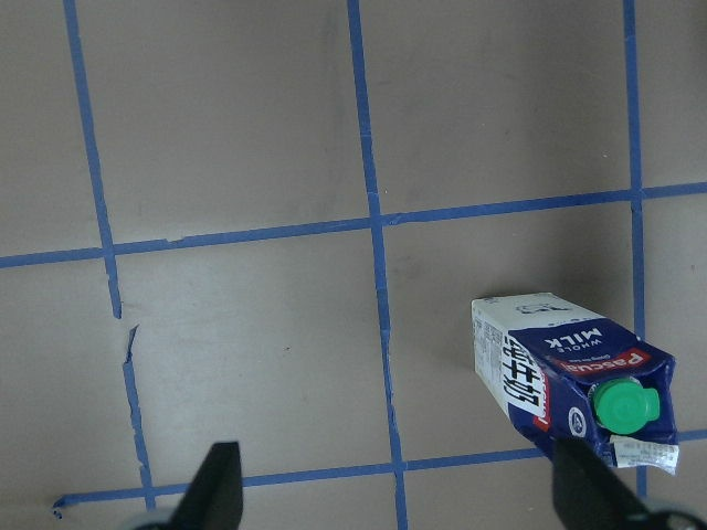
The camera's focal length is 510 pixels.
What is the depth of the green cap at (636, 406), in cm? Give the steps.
Actual size ≈ 3.7 cm
Edge pixels: (594, 406), (660, 406)
Size in pixels = 660 − 594 = 66 px
Depth = focal length × actual size / size in pixels = 510 × 3.7 / 66 = 28.6 cm
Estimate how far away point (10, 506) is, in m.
0.501
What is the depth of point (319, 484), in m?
0.500
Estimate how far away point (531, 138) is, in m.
0.456
